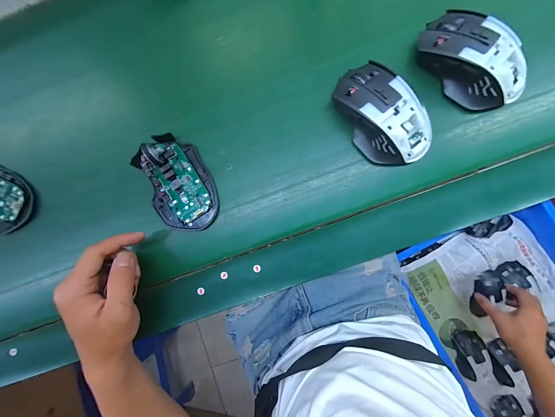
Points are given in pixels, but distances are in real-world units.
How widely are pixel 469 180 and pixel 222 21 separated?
1.810 ft

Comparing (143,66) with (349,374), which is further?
(143,66)

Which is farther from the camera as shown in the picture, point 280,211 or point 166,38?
point 166,38

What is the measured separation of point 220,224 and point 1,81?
0.331 meters

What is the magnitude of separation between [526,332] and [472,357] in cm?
17.1

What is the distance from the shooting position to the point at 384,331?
35.9cm

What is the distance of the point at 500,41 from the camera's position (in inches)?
8.90

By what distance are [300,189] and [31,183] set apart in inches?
13.65

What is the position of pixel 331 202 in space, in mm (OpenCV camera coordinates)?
(61, -6, 266)

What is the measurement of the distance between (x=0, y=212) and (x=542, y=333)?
85.0 cm

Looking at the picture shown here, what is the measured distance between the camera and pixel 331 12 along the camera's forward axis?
53.0 cm

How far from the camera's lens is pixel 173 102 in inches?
19.91

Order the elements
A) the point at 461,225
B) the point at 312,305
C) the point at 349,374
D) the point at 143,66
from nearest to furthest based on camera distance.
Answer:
the point at 461,225 < the point at 349,374 < the point at 312,305 < the point at 143,66

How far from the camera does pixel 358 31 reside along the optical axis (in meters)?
0.552

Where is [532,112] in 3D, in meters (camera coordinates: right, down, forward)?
(0.274, -0.102, 0.254)

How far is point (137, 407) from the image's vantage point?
25.8 centimetres

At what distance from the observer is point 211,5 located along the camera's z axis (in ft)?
1.577

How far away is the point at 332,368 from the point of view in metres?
0.321

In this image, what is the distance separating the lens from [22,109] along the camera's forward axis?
0.305 meters

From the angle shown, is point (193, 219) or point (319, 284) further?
point (319, 284)

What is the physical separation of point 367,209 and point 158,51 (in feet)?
1.641

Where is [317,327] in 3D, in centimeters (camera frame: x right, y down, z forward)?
(6.5, 19.3, 38.1)

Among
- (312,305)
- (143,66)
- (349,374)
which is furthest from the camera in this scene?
(143,66)
